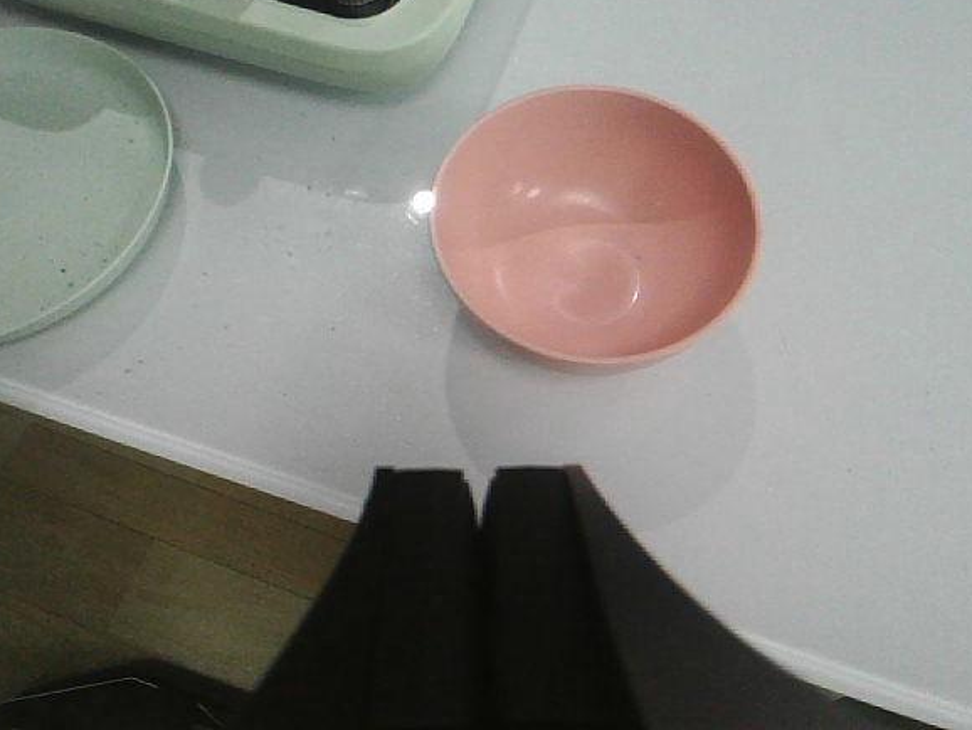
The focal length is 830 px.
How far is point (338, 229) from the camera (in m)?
0.41
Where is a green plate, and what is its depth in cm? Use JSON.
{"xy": [52, 140], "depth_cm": 42.3}
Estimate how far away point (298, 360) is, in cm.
37.3
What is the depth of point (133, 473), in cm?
114.9
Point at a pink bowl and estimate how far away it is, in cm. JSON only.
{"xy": [594, 216], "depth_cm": 39.1}
